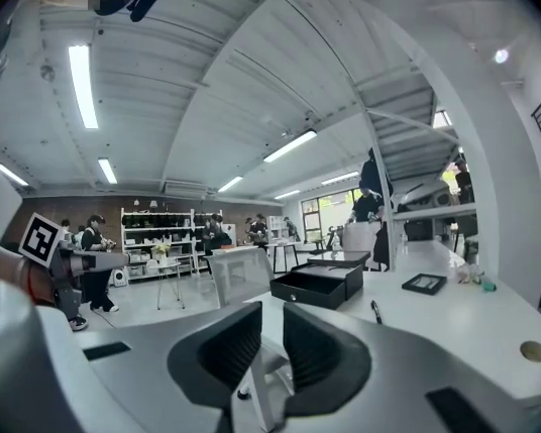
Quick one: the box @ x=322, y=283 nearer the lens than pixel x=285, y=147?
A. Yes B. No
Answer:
A
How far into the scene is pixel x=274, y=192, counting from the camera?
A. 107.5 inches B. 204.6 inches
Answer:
B
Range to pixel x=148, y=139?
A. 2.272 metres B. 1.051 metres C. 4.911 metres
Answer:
A
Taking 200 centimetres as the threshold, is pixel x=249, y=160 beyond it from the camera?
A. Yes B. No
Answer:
A
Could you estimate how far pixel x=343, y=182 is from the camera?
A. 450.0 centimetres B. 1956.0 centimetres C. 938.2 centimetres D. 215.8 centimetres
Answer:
A
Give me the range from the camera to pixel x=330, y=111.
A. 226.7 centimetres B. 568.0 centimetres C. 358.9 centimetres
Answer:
A
